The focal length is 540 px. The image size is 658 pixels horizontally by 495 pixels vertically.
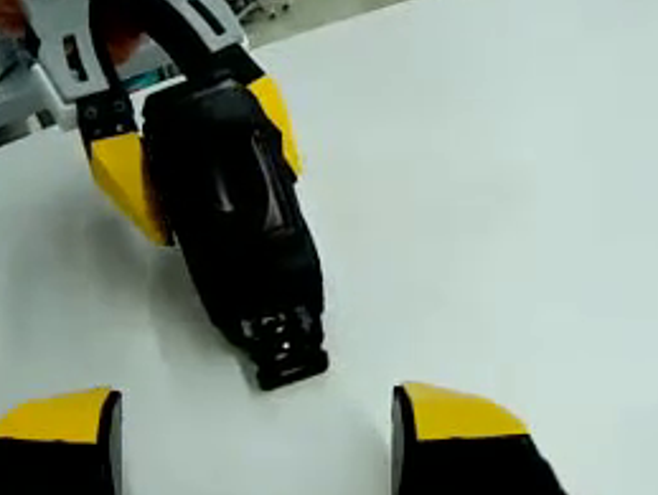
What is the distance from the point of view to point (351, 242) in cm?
23.2

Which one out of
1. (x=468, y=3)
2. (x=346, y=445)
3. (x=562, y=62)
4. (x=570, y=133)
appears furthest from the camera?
(x=468, y=3)

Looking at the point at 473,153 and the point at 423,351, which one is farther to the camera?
the point at 473,153

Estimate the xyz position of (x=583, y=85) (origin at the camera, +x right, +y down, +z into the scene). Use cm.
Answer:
(16.4, -9.5, 30.5)

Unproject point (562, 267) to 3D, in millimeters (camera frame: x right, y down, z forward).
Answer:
(86, 10, 187)

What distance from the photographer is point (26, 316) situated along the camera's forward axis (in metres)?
0.230

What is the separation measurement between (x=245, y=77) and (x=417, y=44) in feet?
0.849

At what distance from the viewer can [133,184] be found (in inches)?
7.89

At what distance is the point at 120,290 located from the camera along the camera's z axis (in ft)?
0.770

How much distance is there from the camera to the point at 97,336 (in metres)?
0.210

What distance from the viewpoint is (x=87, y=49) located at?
0.209 m

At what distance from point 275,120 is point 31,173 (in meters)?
0.269

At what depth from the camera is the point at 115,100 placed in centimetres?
21.2

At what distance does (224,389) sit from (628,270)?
0.147 m

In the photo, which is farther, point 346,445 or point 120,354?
point 120,354

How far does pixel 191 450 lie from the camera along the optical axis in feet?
0.514

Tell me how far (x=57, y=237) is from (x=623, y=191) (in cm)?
30.0

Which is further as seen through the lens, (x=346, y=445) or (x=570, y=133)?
(x=570, y=133)

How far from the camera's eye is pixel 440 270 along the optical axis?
20.4 centimetres

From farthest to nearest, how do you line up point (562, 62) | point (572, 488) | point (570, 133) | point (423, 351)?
point (562, 62) > point (570, 133) > point (423, 351) > point (572, 488)

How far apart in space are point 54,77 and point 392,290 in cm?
16.5

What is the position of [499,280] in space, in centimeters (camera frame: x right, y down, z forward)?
(6.2, 1.4, 19.1)

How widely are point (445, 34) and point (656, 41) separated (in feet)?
0.634
